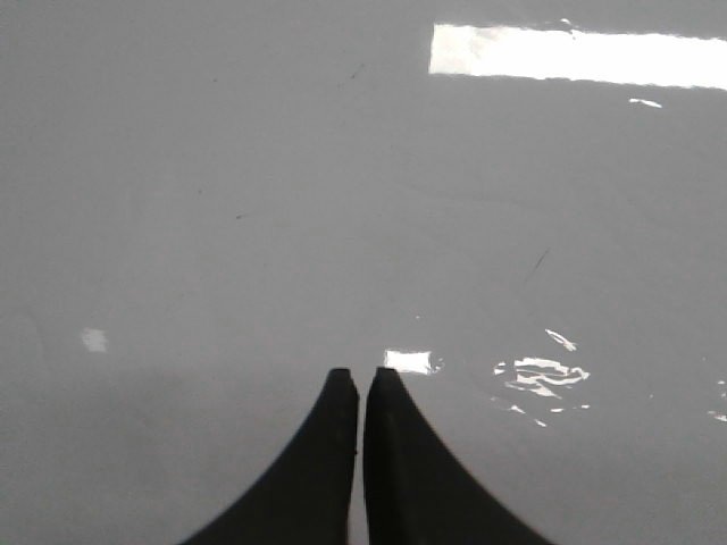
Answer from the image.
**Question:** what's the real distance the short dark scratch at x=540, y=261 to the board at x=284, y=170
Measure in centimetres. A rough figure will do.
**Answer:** Around 10 cm, point to point.

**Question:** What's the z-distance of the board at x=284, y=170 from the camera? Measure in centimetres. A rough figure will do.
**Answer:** Approximately 22 cm.

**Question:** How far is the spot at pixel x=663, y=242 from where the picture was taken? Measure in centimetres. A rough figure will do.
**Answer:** Roughly 21 cm.

